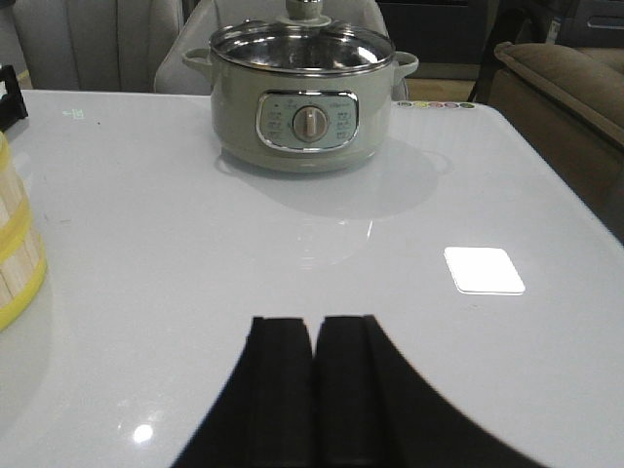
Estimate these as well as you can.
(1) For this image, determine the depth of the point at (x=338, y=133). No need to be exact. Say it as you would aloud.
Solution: fifty-seven centimetres
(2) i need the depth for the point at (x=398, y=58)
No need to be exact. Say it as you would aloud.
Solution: sixty-six centimetres
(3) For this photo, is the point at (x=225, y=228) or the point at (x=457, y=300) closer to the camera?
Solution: the point at (x=457, y=300)
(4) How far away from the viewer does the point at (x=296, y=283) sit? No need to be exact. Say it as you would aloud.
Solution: forty-five centimetres
